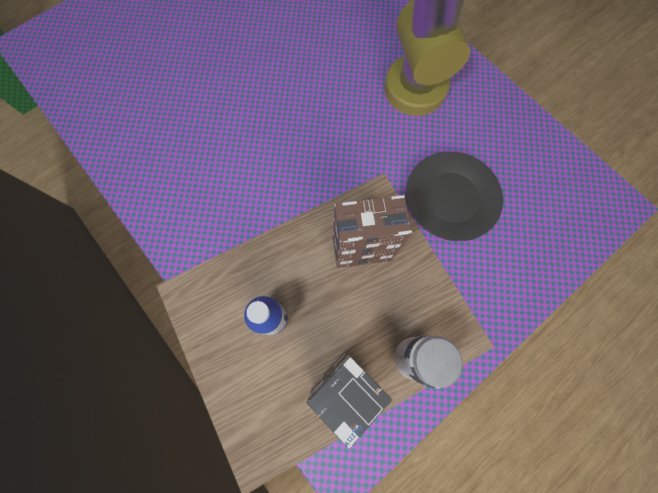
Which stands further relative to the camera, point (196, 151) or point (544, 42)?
point (544, 42)

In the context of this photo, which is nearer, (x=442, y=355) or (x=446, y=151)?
(x=442, y=355)

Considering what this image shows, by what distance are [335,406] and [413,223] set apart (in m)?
0.38

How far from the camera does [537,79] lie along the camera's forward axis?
1479 millimetres

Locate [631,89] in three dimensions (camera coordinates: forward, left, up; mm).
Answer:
(1468, -1237, 645)

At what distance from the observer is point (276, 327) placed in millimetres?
540

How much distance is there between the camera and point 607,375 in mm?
1174

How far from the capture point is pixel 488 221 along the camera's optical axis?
66.0 centimetres

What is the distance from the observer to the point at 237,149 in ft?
2.34

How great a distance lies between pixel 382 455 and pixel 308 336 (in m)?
0.22

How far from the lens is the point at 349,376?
1.378 feet

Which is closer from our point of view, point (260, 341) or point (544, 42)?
point (260, 341)

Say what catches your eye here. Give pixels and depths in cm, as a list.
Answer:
- bottle (266,315): 49.5 cm
- box (370,230): 48.9 cm
- plate (454,196): 68.2 cm
- jar (429,361): 47.4 cm

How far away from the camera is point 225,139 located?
72.0 cm

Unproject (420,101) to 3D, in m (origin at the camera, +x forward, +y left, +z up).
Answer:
(0.705, -0.180, 0.285)

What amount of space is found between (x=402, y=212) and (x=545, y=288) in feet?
1.13

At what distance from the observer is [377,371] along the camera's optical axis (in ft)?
1.98

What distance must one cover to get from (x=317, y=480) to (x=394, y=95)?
0.70 meters
